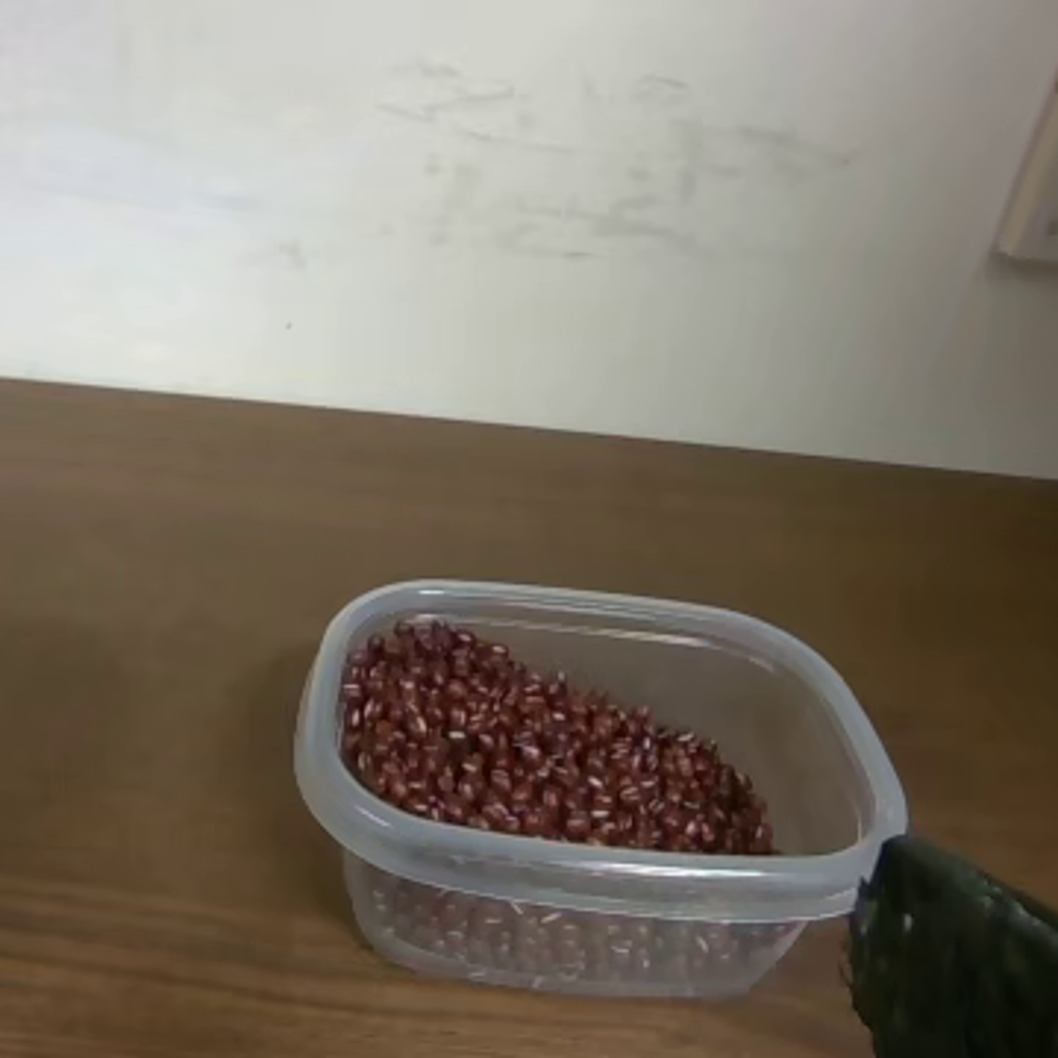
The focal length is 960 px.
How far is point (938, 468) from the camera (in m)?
0.632
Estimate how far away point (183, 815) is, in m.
0.317
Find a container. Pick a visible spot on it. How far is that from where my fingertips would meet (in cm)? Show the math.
Where the fingertips would meet: pixel (409, 876), depth ≈ 9.5 cm
Container: pixel (553, 915), depth ≈ 24.3 cm
Ahead = object depth − fingertip depth = 24.3 − 9.5 = 14.8 cm
Right of the fingertips ≈ 3.6 cm
Down from the fingertips ≈ 6.4 cm
Straight-line distance = √(ahead² + right² + down²) = √(14.8² + 3.6² + 6.4²) = 16.5 cm
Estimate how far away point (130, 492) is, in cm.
50.4
